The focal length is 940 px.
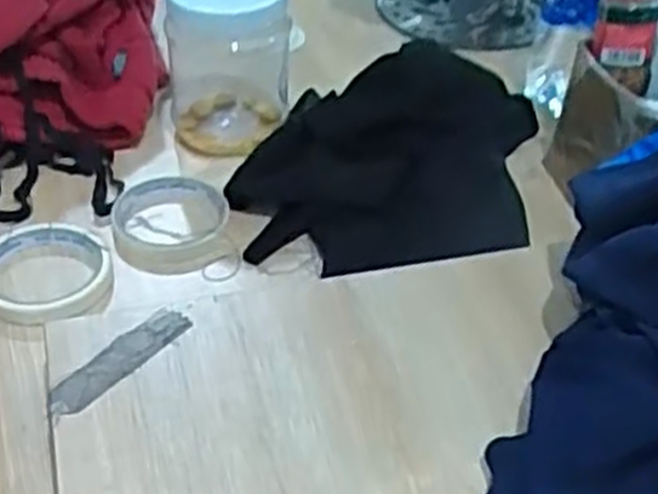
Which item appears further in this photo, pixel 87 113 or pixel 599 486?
pixel 87 113

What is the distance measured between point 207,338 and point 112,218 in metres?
0.183

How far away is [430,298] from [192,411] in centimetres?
16.6

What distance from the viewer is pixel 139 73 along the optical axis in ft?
2.588

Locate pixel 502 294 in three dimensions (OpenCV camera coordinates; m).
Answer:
(0.103, 0.030, 0.585)

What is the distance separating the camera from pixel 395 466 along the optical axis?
0.473 m

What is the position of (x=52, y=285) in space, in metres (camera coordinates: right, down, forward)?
(-0.189, 0.025, 0.628)

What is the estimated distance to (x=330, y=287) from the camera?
23.42 inches

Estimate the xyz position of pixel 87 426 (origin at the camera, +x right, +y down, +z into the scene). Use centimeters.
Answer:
(-13.1, 9.7, 49.3)

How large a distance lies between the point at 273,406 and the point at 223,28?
313 mm

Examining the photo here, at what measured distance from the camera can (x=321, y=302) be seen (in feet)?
1.912

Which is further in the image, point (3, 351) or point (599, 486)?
point (3, 351)

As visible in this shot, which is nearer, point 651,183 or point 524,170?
point 651,183

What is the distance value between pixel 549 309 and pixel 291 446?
0.179 meters

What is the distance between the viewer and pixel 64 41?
0.738 metres

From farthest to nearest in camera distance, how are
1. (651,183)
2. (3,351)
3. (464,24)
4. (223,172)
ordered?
(464,24)
(223,172)
(3,351)
(651,183)

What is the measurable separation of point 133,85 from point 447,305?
36.5 cm

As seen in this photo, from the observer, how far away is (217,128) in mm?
785

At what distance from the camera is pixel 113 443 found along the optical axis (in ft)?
1.582

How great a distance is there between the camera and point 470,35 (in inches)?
37.03

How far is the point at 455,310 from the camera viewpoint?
0.575 metres

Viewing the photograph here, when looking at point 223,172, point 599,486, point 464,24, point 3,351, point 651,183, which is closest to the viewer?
point 599,486

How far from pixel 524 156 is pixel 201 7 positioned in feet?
0.898
